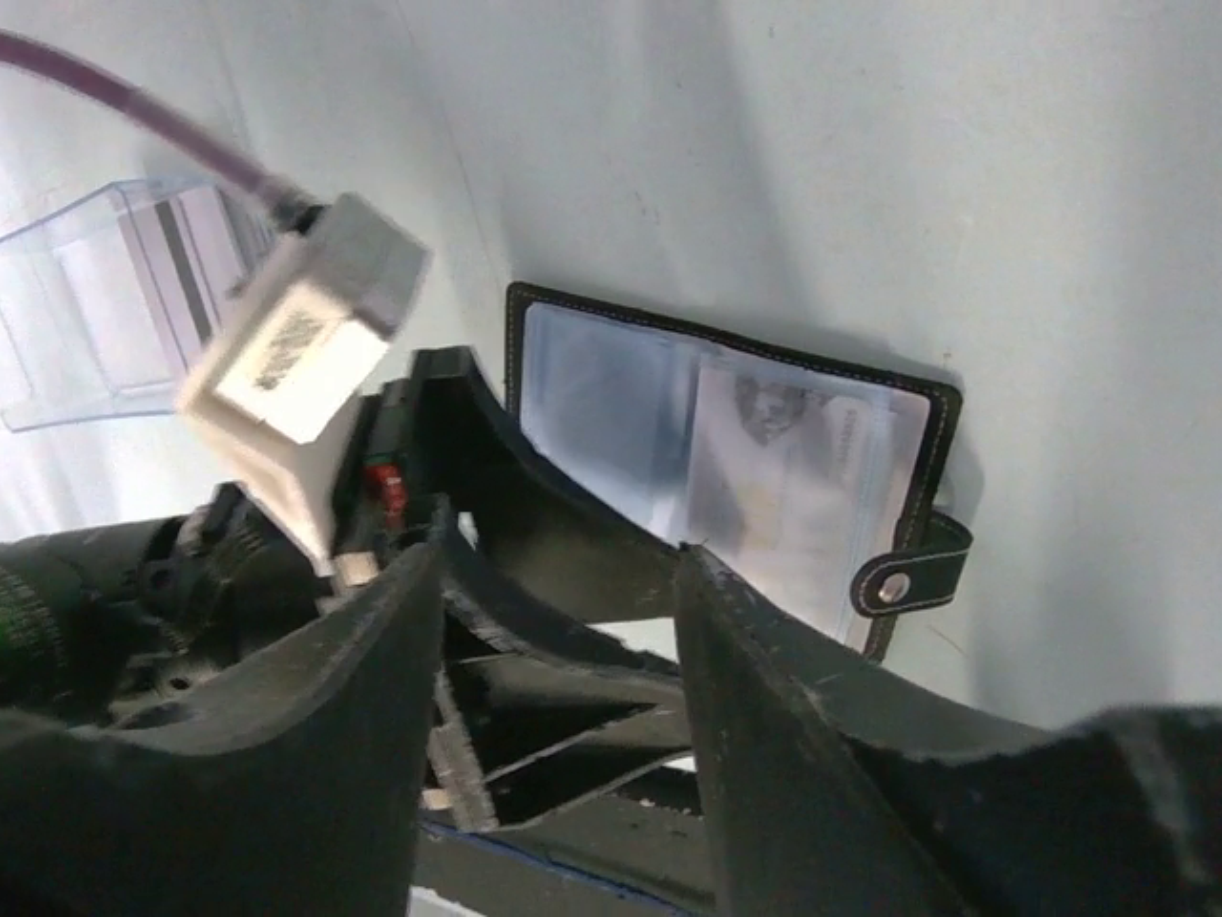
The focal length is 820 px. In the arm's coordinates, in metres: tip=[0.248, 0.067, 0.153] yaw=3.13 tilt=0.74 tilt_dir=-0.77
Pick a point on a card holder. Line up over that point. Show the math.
Card holder: at (758, 447)
Spot straight below the gripper: (799, 375)
Gap right in the picture ≈ -0.011 m
Gap up in the picture ≈ -0.025 m
Picture right, in the arm's axes = (cos(yaw), sin(yaw)) = (cos(3.13), sin(3.13)) = (-1.000, 0.012)
Picture up, in the arm's axes = (-sin(yaw), cos(yaw)) = (-0.012, -1.000)
Move = gap right × picture right + gap up × picture up = -0.011 × (-1.000, 0.012) + (-0.025) × (-0.012, -1.000) = (0.011, 0.025) m
Target = tip + move = (0.248, 0.067) + (0.011, 0.025) = (0.259, 0.092) m
Distance to move = √(0.011² + 0.025²) = 0.027 m
Lined up before moving (within 0.02 m)? 0.027 ≥ 0.02, so no
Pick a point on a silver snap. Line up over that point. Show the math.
Silver snap: at (894, 591)
Spot straight below the gripper: (799, 375)
Gap right in the picture ≈ 0.042 m
Gap up in the picture ≈ -0.049 m
Picture right, in the arm's axes = (cos(yaw), sin(yaw)) = (cos(3.13), sin(3.13)) = (-1.000, 0.012)
Picture up, in the arm's axes = (-sin(yaw), cos(yaw)) = (-0.012, -1.000)
Move = gap right × picture right + gap up × picture up = 0.042 × (-1.000, 0.012) + (-0.049) × (-0.012, -1.000) = (-0.041, 0.050) m
Target = tip + move = (0.248, 0.067) + (-0.041, 0.050) = (0.207, 0.117) m
Distance to move = √((-0.041)² + 0.050²) = 0.065 m
Lined up before moving (within 0.02 m)? 0.065 ≥ 0.02, so no
